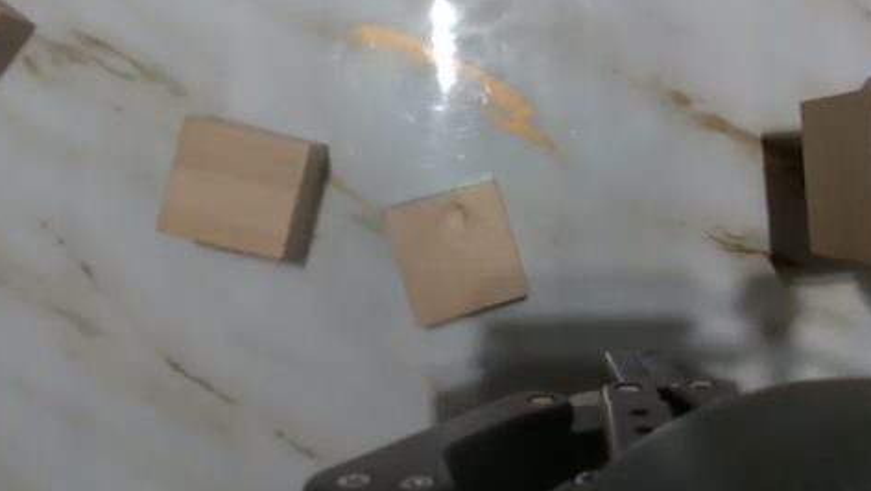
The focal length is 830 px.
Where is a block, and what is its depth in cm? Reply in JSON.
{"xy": [244, 192], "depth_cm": 33.3}
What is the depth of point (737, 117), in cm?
38.8
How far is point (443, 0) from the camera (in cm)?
38.3
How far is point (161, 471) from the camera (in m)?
0.38
